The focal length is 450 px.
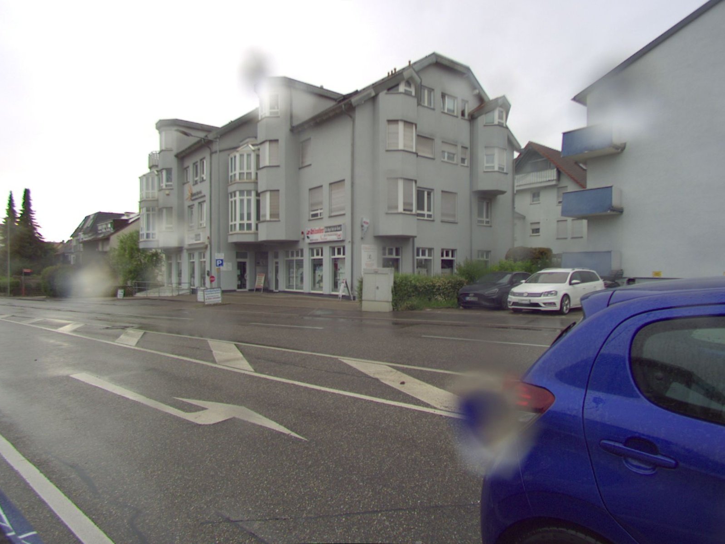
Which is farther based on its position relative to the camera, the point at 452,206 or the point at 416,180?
the point at 452,206

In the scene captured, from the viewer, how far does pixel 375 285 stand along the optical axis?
649 inches

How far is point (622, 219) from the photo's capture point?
19.8 m

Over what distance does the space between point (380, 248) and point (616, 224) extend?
10571mm

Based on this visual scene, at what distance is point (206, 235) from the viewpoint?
2900 centimetres

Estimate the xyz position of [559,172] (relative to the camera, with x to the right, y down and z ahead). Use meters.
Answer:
(16.48, -8.10, 38.25)

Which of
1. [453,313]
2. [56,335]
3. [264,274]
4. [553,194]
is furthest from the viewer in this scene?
[553,194]

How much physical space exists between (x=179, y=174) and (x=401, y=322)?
25021 millimetres

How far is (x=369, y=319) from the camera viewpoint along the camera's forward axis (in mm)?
14664

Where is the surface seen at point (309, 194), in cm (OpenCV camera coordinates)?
(-297, -421, 2532)

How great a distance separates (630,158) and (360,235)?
12.1m

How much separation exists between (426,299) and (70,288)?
114ft

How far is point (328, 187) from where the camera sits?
23722 mm

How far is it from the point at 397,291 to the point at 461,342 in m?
7.51

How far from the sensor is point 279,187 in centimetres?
2544

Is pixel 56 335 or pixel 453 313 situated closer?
pixel 56 335

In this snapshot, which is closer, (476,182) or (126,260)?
(476,182)

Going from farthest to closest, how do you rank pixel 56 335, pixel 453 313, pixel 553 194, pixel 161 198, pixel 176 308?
pixel 553 194
pixel 161 198
pixel 176 308
pixel 453 313
pixel 56 335

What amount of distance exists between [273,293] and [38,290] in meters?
34.1

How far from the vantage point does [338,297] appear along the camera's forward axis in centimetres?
2192

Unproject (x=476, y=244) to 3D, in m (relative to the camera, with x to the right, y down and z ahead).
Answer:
(7.03, -1.65, 28.00)

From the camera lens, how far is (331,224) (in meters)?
23.6

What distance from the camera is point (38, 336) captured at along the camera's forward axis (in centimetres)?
1164
